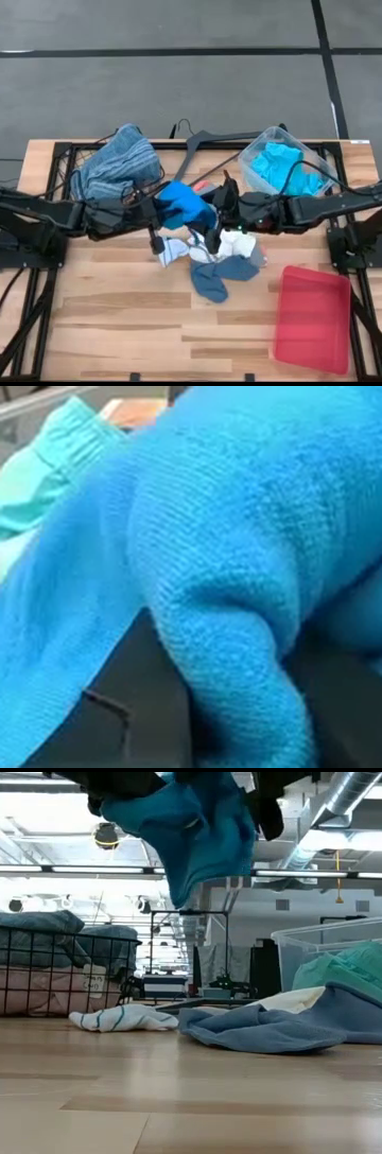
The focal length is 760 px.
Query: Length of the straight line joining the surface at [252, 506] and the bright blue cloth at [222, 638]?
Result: 1.5cm
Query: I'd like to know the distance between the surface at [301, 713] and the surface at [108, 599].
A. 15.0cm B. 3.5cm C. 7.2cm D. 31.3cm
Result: B. 3.5cm
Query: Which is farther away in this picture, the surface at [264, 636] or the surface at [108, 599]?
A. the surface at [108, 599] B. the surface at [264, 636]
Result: A. the surface at [108, 599]
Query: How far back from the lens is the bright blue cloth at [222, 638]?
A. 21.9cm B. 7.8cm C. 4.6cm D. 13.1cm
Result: B. 7.8cm
